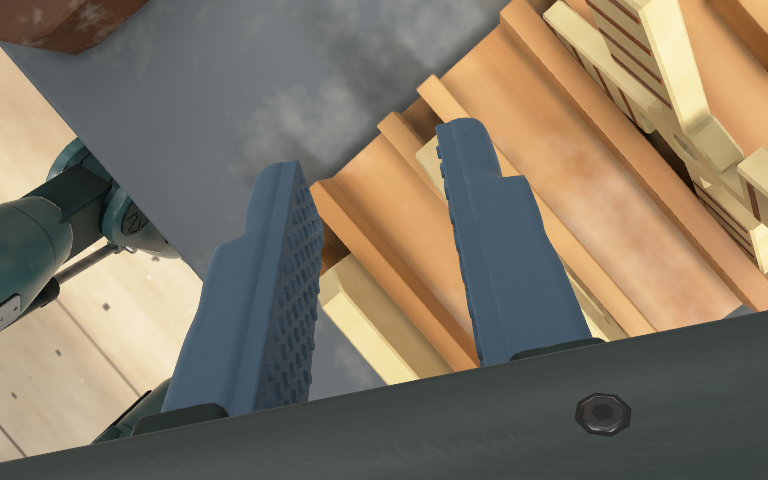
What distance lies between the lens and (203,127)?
1.129 ft

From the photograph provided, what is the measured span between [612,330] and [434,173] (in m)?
0.086

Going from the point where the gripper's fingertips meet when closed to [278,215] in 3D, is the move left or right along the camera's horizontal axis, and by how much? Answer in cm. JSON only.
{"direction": "left", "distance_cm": 1.9}

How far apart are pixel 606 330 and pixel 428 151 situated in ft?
0.276

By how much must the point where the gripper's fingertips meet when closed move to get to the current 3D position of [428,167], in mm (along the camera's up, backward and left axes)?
(11, -74, -17)

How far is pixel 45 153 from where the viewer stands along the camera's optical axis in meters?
1.318

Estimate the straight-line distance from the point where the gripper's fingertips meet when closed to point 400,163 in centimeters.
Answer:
17.0

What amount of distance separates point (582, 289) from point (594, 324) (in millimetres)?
68

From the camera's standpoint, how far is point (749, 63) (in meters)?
0.287

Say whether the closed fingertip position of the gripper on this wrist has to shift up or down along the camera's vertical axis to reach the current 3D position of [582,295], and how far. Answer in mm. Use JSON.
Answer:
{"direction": "down", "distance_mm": 34}

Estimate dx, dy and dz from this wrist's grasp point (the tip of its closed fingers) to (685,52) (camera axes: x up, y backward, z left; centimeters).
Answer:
(3.7, -2.8, -8.4)

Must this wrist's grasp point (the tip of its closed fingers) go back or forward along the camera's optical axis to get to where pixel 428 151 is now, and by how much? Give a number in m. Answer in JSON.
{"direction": "forward", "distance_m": 0.078}

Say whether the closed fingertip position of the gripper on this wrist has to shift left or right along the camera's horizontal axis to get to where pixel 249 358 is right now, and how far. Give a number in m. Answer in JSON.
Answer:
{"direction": "left", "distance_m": 0.018}

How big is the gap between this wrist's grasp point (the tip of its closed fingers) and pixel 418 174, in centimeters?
14.2

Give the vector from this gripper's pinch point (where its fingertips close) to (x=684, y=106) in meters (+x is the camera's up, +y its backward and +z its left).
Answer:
(0.026, -0.048, -0.093)

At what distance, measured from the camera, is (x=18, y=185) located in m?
1.339

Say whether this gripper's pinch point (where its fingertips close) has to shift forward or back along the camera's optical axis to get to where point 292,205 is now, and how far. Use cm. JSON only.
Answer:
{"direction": "back", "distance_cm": 1.8}

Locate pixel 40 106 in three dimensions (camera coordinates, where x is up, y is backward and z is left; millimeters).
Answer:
(264, -1304, 678)

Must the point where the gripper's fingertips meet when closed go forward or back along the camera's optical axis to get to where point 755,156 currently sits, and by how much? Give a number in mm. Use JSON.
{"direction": "forward", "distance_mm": 37}

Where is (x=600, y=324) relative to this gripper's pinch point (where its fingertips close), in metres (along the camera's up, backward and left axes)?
(-0.041, -0.060, -0.071)
